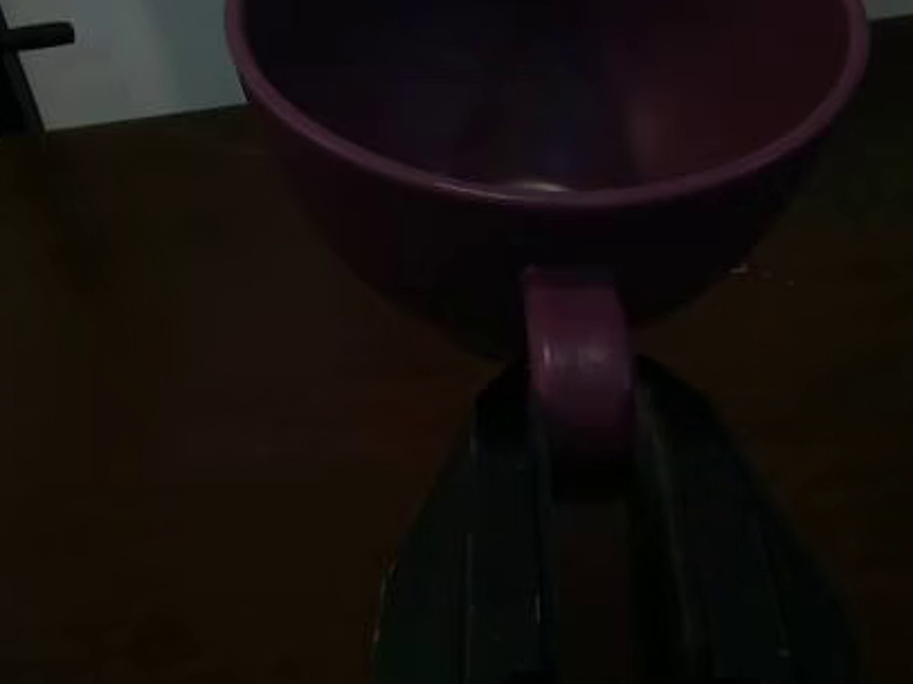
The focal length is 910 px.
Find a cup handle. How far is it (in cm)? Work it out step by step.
Pixel: (583, 372)
Opposite edges: (573, 270), (589, 483)
Size in pixels = sqrt((589 - 573)**2 + (483 - 270)**2) = 214 px
Actual size ~ 2.3 cm
Depth = focal length * actual size / size in pixels = 910 * 2.3 / 214 = 9.8 cm
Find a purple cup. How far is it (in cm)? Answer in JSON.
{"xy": [547, 79], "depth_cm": 16.9}
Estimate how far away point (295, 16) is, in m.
0.138
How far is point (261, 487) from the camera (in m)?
0.279
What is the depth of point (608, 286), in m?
0.102
